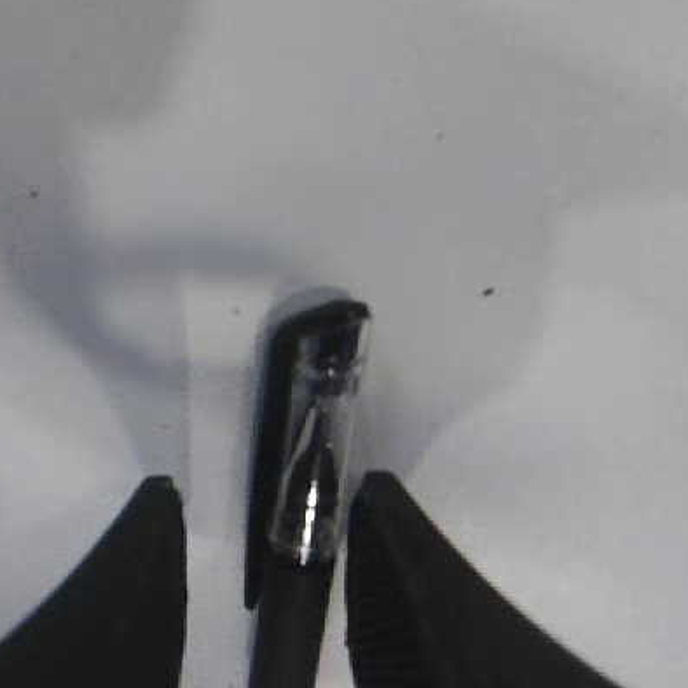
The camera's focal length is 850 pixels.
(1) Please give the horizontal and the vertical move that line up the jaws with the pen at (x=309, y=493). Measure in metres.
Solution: 0.007m right; 0.002m up
